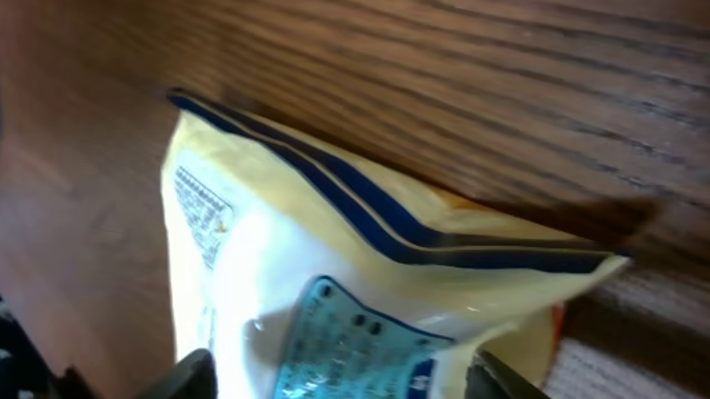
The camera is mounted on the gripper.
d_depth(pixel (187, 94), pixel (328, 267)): 3 in
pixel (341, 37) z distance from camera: 5 in
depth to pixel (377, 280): 4 in
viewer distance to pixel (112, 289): 11 in
